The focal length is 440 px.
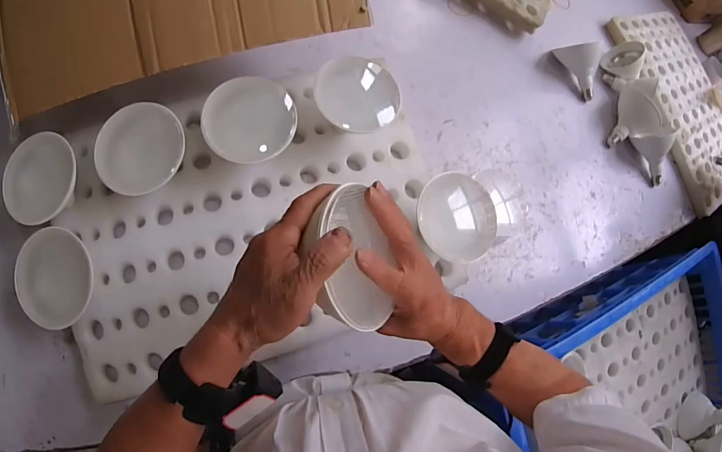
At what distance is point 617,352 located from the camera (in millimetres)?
672

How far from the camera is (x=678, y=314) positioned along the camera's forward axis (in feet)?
2.416

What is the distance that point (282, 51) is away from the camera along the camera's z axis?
650mm

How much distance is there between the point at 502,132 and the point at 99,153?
640mm

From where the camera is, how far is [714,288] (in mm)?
707

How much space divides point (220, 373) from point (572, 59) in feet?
2.831

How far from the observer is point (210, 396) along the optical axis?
285 mm

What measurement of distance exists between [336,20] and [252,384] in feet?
1.432

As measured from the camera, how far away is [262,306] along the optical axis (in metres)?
0.277

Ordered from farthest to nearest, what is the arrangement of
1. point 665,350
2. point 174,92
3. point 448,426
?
point 665,350, point 174,92, point 448,426

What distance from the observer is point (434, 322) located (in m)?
0.378

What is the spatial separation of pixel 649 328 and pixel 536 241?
1.047 ft

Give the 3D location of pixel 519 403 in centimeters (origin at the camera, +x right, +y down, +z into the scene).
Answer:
(15.2, 17.8, 38.3)

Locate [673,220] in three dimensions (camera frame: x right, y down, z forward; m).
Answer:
(0.711, 0.004, 0.809)

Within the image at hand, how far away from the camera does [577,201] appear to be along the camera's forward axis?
0.743m

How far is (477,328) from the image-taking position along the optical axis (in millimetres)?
401

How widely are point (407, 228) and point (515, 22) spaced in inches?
25.37

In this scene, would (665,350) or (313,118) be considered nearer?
(313,118)

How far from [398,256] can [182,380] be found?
0.197 meters

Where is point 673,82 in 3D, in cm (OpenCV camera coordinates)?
(81.3, -35.7, 86.9)

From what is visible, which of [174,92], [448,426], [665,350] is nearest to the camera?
[448,426]

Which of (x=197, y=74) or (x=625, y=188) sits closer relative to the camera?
(x=197, y=74)

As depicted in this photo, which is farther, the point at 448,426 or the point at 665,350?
the point at 665,350
